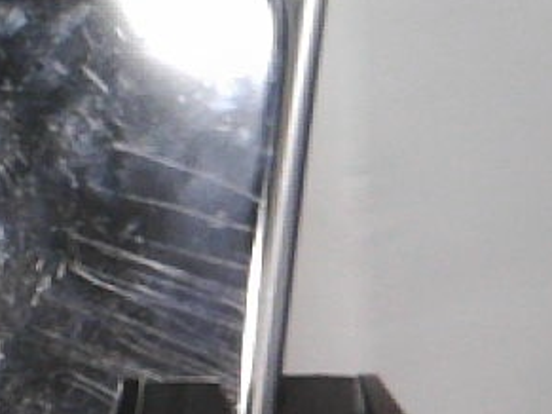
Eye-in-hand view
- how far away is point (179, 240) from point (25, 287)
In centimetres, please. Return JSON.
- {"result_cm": 3.1}
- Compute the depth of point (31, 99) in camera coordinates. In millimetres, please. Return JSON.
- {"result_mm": 178}
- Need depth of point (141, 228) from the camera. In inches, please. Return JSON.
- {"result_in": 6.7}
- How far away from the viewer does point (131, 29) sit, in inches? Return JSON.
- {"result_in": 6.8}
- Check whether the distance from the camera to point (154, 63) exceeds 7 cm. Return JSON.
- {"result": true}
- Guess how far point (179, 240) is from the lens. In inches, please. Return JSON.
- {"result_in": 6.6}
